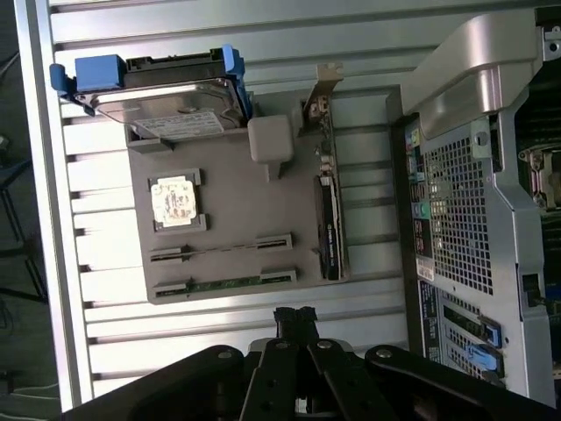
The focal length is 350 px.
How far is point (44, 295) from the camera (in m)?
1.101
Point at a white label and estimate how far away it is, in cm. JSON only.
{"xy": [194, 124], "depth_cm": 29.6}
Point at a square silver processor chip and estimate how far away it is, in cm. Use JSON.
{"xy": [173, 202], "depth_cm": 34.8}
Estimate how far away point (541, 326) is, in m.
0.206
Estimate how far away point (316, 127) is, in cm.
34.6
